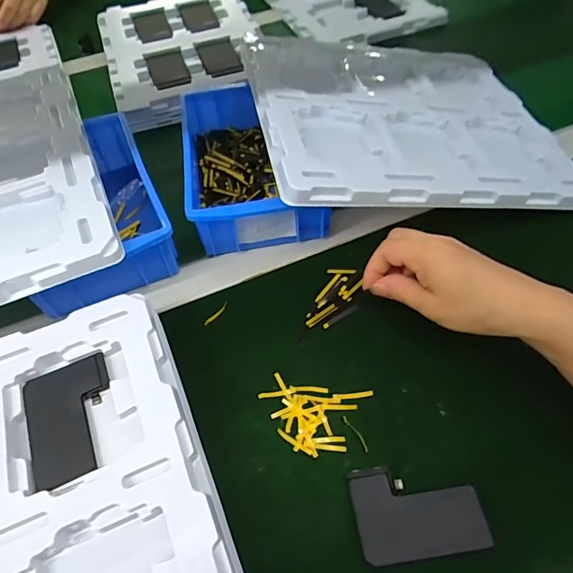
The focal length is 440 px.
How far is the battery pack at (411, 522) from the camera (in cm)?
28.4
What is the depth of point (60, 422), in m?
0.296
